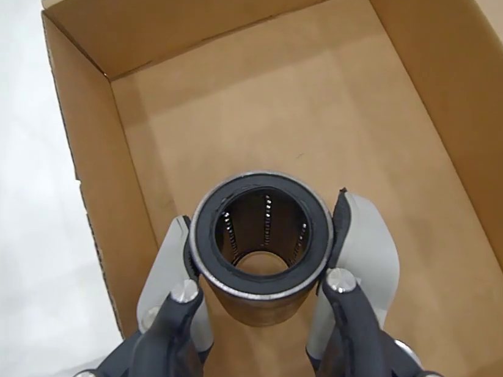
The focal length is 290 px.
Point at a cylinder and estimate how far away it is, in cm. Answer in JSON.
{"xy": [265, 263], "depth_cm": 17.3}
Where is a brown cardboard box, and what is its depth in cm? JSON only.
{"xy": [431, 61], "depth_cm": 17.5}
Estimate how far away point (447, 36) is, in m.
0.157
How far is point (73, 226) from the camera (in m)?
0.199
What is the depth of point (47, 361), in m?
0.186
